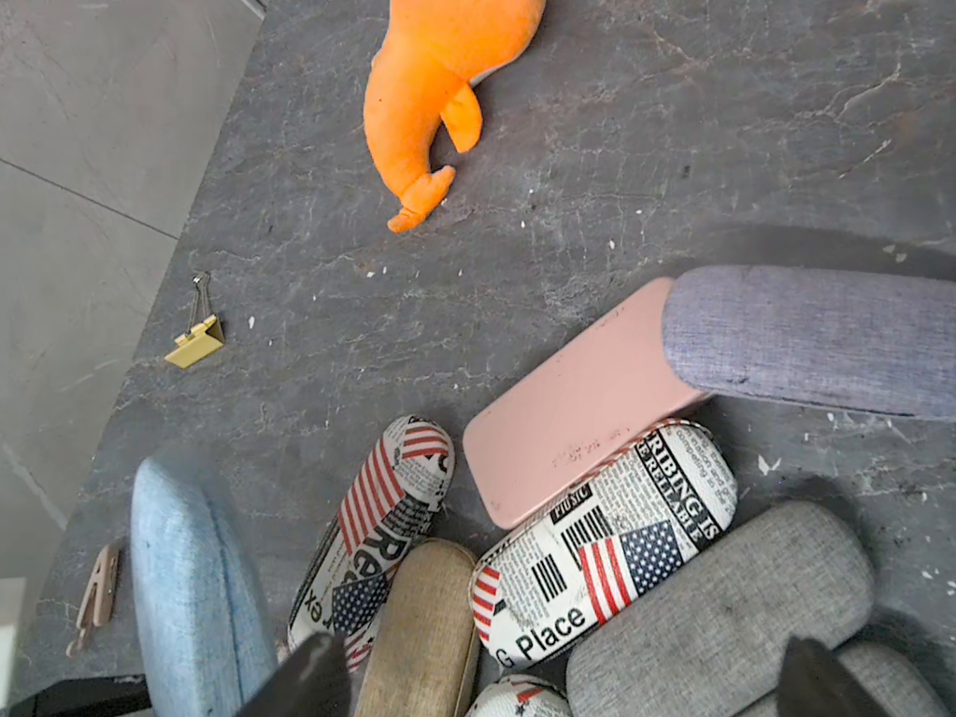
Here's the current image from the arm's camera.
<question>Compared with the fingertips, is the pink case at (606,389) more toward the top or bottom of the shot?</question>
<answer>The pink case at (606,389) is nearer the top of the shot than the fingertips.</answer>
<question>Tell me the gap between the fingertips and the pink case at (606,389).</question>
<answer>Estimated at 25.9 centimetres.</answer>
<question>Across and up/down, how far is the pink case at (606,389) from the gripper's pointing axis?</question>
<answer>Go 1.8 centimetres right and 10.9 centimetres down.</answer>
